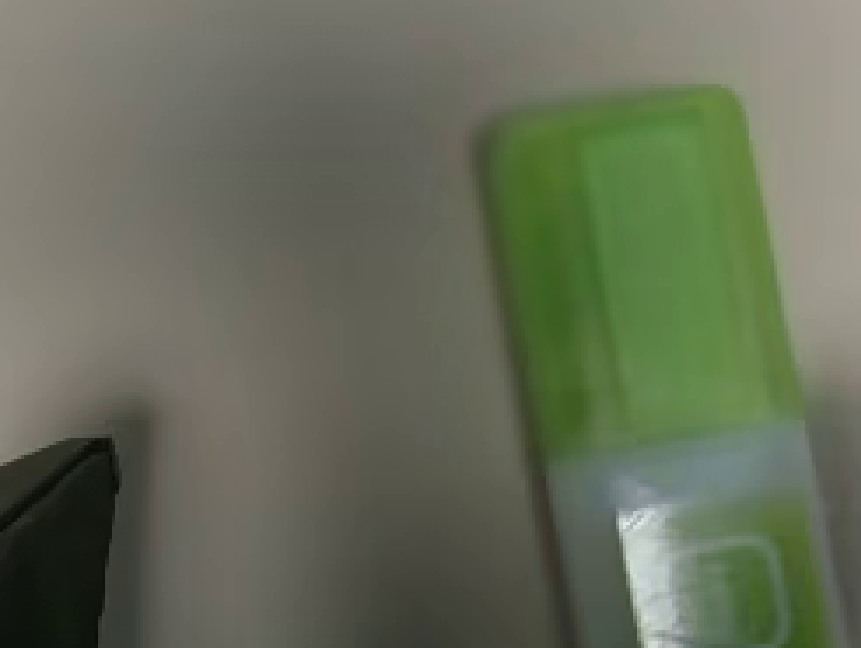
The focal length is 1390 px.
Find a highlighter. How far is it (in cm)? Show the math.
Location: (694, 597)
Endpoints: (557, 590), (825, 540)
Size in the image = √((825 − 557)² + (590 − 540)²) = 273 px
True size ≈ 2.7 cm
Distance from the camera = focal length × true size / size in the image = 1390 × 2.7 / 273 = 13.7 cm
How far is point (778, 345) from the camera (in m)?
0.138
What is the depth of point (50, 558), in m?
0.107
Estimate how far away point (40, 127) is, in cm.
14.0
